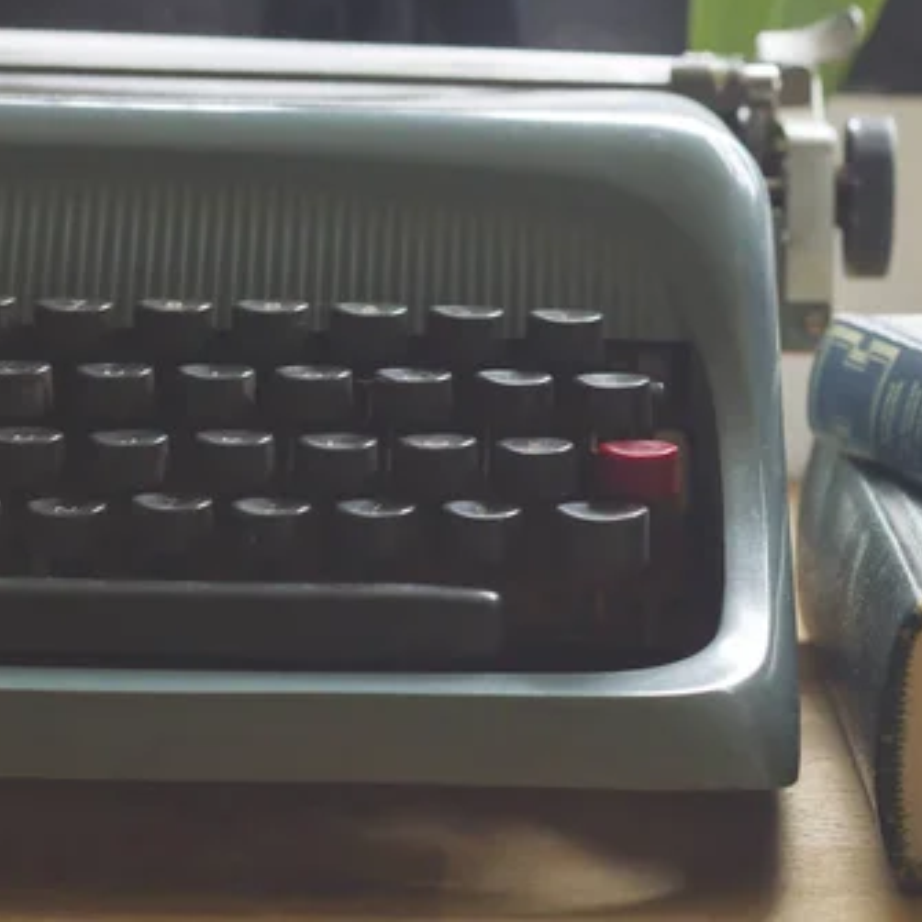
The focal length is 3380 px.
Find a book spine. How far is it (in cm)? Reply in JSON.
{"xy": [860, 626], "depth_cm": 58.5}
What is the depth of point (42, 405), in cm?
59.2
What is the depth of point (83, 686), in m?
0.55
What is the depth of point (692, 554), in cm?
60.0
